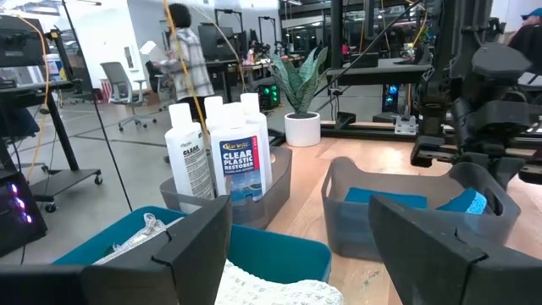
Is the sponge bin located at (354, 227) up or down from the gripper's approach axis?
Down.
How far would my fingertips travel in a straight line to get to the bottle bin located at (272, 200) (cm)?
About 29.7 cm.
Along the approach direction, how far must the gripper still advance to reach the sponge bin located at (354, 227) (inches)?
About 6.6 in.
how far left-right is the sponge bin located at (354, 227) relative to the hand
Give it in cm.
Right: 8.1 cm.
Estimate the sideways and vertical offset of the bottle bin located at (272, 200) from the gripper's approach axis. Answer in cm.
Left: 1.3 cm / down: 14.4 cm.
